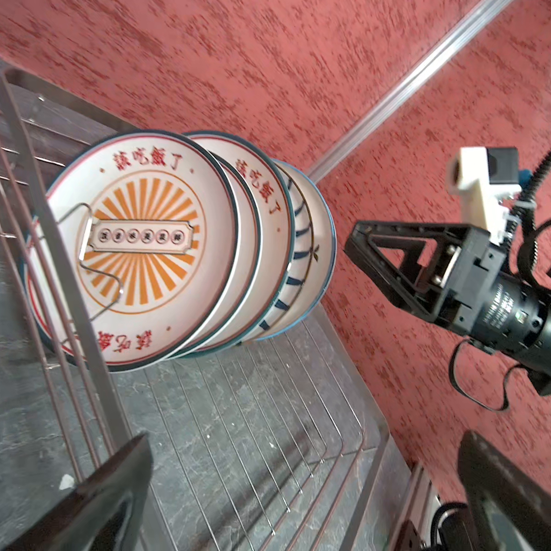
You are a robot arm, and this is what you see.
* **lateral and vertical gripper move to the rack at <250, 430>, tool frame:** 6cm to the left and 22cm down
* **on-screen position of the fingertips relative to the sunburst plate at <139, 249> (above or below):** below
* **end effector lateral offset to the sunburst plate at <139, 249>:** 13cm to the left
